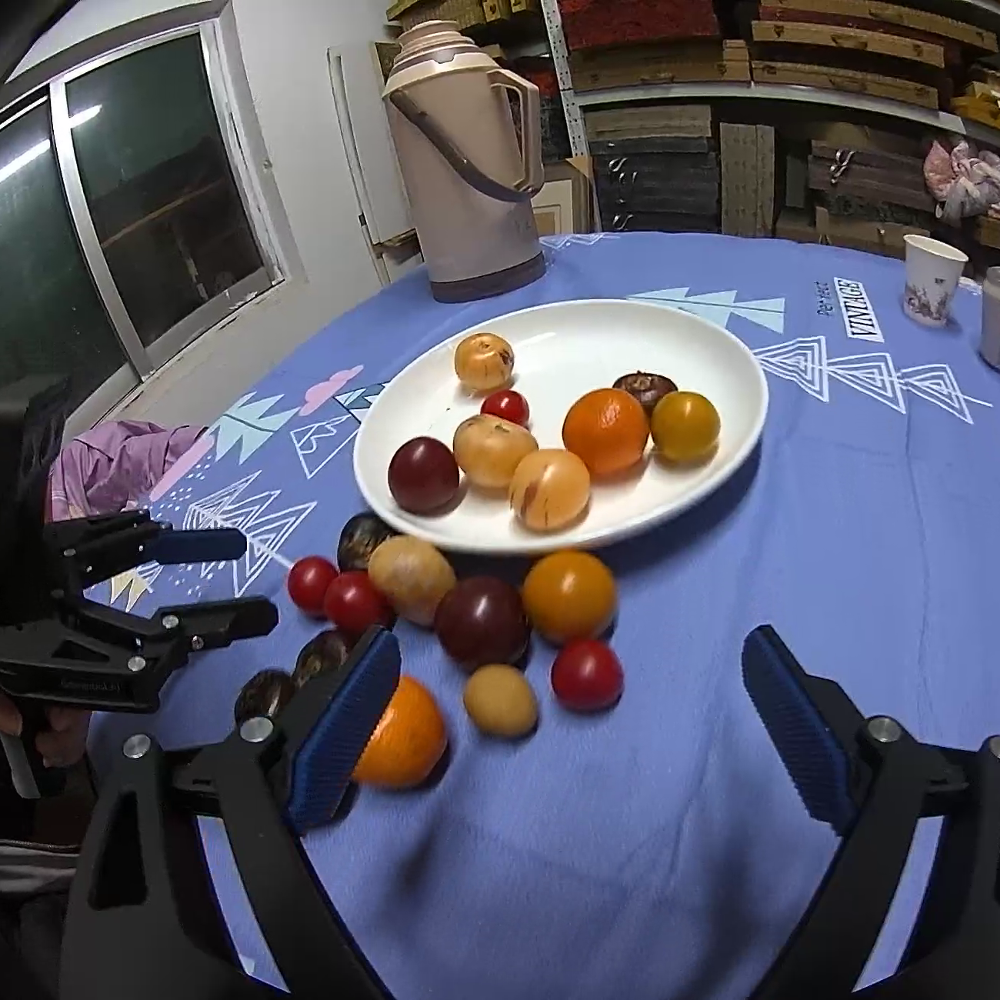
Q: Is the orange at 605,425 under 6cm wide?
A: yes
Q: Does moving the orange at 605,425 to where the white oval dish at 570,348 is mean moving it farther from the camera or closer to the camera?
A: farther
